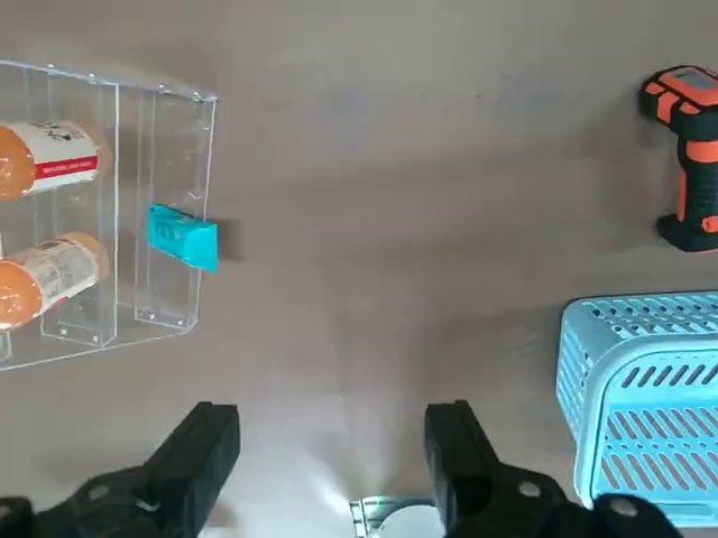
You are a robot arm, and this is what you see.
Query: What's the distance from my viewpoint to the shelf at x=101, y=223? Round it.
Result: 57 cm
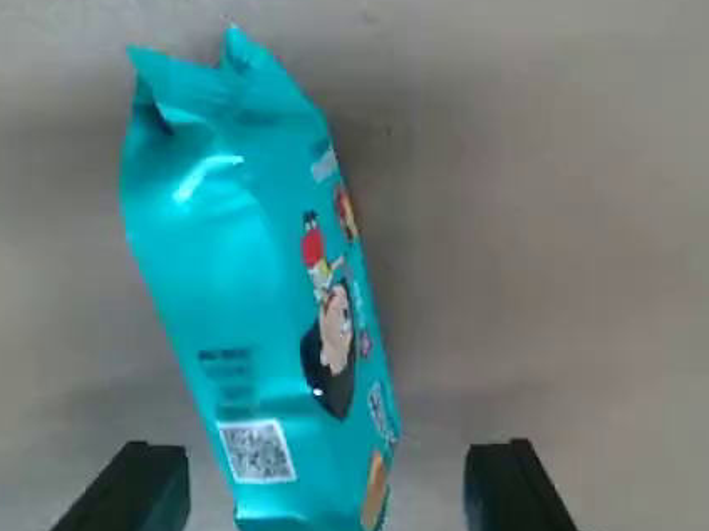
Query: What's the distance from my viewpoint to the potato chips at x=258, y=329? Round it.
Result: 13 cm
